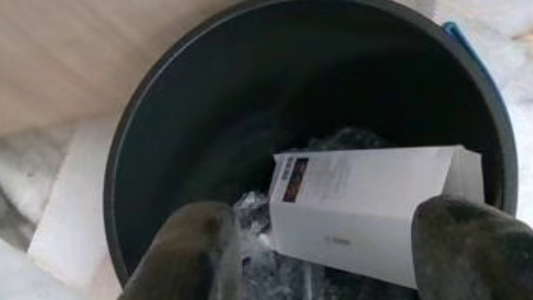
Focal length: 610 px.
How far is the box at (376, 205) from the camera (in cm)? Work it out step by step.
Real size: about 11.5 cm
Endpoints: (374, 149), (379, 278)
Size in the image = sqrt((379 - 374)^2 + (278 - 149)^2) = 129 px
Distance = focal length * real size / size in the image = 610 * 11.5 / 129 = 54.4 cm
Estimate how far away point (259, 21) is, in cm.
44.9
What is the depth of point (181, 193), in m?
0.546
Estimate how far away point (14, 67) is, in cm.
55.2
